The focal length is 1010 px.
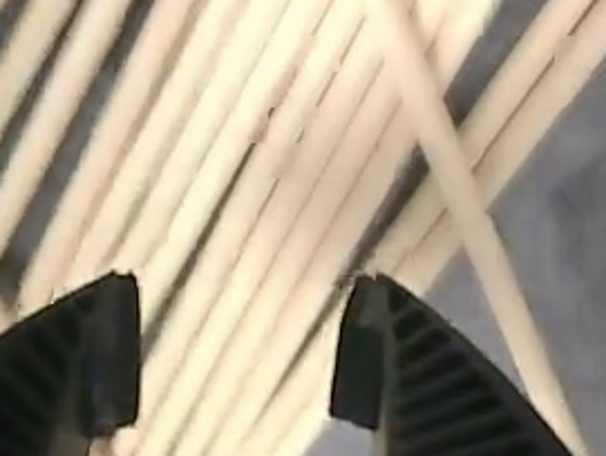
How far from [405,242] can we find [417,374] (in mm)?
66

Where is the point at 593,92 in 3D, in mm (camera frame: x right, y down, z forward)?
(47, -22, 167)

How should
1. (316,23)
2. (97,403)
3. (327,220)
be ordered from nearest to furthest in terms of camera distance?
(97,403)
(316,23)
(327,220)

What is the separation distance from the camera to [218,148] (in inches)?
6.39

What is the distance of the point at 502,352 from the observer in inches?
7.58

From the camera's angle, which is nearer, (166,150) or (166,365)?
(166,150)

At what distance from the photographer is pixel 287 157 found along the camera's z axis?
16.5cm

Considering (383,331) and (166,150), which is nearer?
(383,331)

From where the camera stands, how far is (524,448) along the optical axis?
10.2cm

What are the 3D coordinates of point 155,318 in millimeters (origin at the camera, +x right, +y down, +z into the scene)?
(-27, 16, 181)

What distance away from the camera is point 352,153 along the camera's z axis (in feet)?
0.55

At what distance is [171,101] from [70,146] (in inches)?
0.78

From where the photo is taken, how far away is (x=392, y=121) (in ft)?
0.54

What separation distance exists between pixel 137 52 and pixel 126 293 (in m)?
0.04

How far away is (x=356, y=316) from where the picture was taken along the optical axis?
0.411 feet

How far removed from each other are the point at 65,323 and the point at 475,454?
0.05m

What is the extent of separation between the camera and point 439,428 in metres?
0.10
